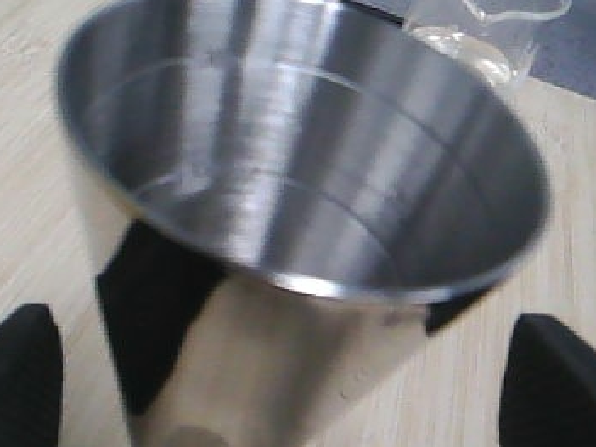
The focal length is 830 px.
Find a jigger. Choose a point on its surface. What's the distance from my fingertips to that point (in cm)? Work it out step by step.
Where the fingertips would meet: at (286, 367), depth ≈ 11.6 cm
Jigger: at (306, 189), depth ≈ 10.3 cm
Ahead = object depth - fingertip depth = 10.3 - 11.6 = -1.3 cm
Right of the fingertips ≈ 0.2 cm
Down from the fingertips ≈ -2.6 cm
Distance = √(ahead² + right² + down²) = √((-1.3)² + 0.2² + (-2.6)²) = 2.9 cm
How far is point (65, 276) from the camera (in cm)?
20.6
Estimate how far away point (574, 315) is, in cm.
24.4
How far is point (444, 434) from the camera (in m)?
0.198
